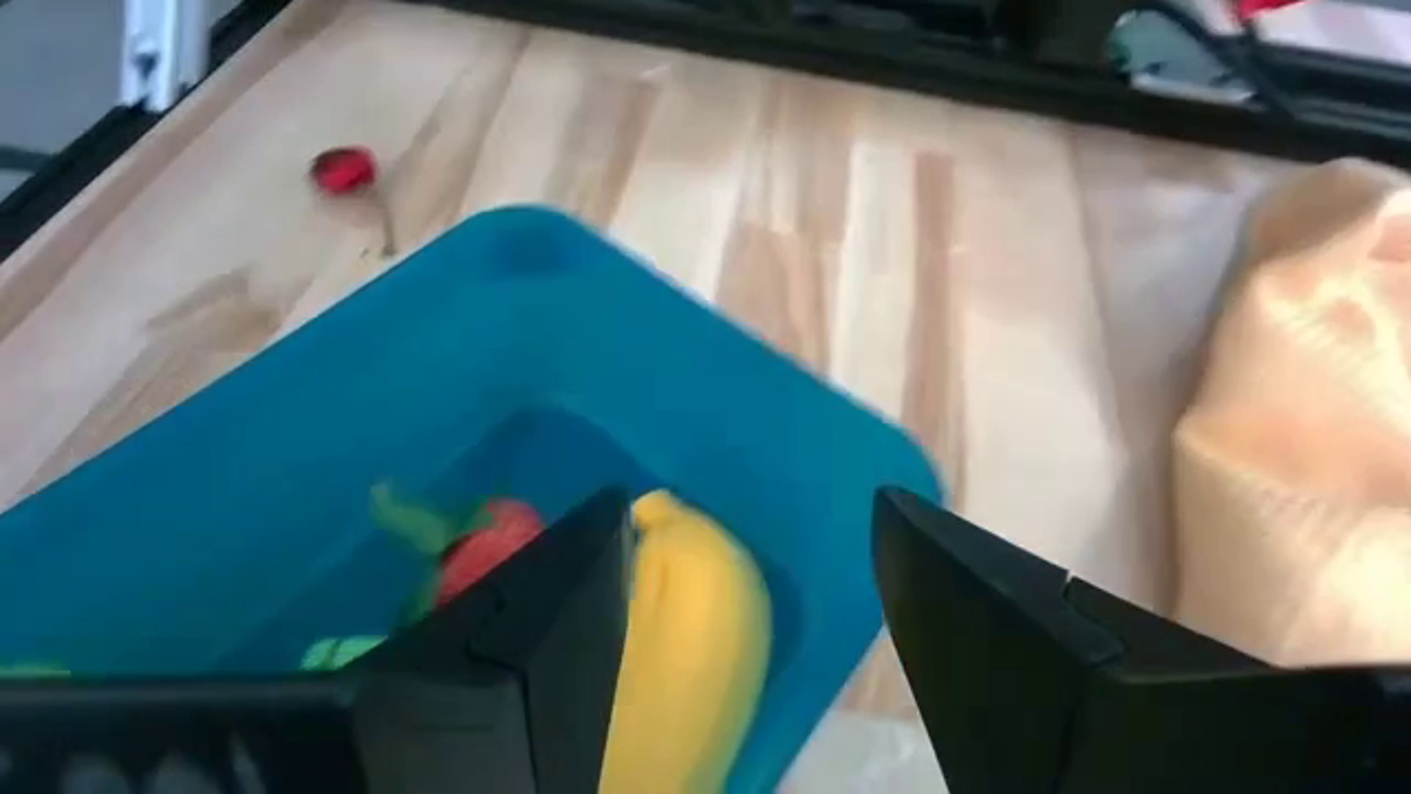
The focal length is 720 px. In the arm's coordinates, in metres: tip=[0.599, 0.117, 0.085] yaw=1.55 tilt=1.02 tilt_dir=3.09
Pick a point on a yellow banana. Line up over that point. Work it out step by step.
Yellow banana: pixel (695, 629)
Where the gripper would land: (734, 642)
Error right in the image ≈ -0.008 m
Error up in the image ≈ 0.002 m
Image right, in the arm's axes = (cos(yaw), sin(yaw)) = (cos(1.55), sin(1.55)) = (0.021, 1.000)
Image up, in the arm's axes = (-sin(yaw), cos(yaw)) = (-1.000, 0.021)
Move = error right · image right + error up · image up = -0.008 · (0.021, 1.000) + 0.002 · (-1.000, 0.021) = (-0.002, -0.008) m
Goal = tip + move = (0.599, 0.117) + (-0.002, -0.008) = (0.597, 0.109) m
Length of the move = √((-0.002)² + (-0.008)²) = 0.008 m
Lined up to begin with (within 0.02 m)? 0.008 < 0.02, so yes
